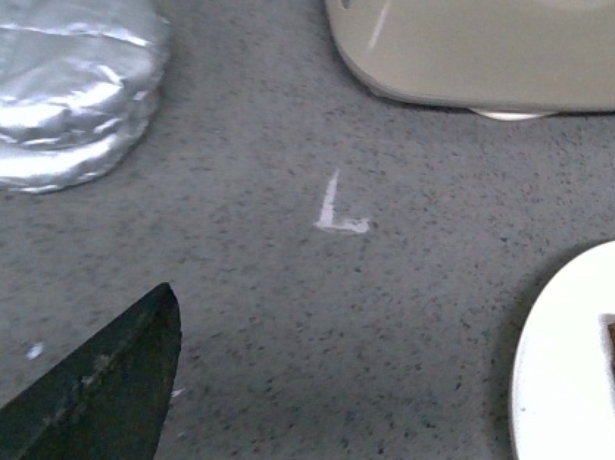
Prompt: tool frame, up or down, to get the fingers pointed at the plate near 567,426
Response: down

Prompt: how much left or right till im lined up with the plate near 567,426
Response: 8.2 cm to the right

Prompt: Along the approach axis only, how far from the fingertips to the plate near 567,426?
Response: 9.9 cm

